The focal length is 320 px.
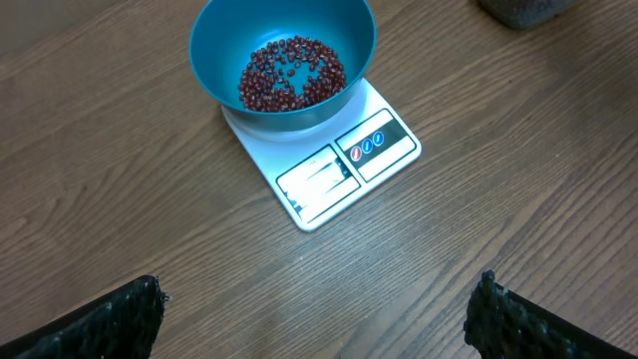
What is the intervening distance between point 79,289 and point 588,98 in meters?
0.578

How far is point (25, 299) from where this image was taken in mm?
318

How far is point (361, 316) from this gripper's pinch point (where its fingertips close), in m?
0.222

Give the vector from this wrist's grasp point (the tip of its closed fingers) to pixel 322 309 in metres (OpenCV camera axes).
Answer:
(0.003, 0.086, 0.203)

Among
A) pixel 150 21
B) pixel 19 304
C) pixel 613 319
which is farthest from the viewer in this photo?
pixel 150 21

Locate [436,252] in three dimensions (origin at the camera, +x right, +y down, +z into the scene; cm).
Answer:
(11.1, 7.0, 31.0)

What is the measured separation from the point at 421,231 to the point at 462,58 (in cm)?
22.2

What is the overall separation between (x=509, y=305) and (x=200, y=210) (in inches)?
12.34

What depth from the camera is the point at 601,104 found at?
14.00 inches

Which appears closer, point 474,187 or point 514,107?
point 474,187

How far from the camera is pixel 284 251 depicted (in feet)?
1.047

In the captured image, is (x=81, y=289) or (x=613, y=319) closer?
(x=613, y=319)

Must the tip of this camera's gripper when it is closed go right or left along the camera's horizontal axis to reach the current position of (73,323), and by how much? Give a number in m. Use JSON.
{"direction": "left", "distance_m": 0.049}

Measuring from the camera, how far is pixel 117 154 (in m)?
0.371

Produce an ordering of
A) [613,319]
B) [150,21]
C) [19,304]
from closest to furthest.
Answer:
[613,319] → [19,304] → [150,21]

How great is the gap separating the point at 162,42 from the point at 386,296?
0.418m

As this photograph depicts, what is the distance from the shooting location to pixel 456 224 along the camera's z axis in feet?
1.045

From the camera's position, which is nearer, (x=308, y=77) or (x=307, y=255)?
(x=307, y=255)

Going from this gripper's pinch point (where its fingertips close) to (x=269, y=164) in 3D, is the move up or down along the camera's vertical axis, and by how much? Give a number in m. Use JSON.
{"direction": "up", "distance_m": 0.050}

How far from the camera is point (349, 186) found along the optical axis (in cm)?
32.3

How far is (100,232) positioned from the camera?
338mm

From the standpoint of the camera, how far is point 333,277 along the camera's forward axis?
30.8 centimetres

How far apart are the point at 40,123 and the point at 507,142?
1.801 feet

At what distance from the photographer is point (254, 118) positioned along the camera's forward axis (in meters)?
0.271

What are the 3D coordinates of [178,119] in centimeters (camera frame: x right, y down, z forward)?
(-16.8, -7.2, 38.3)

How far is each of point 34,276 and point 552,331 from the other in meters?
0.432

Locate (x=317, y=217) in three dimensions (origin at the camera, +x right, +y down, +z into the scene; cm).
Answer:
(-0.3, 3.6, 31.4)
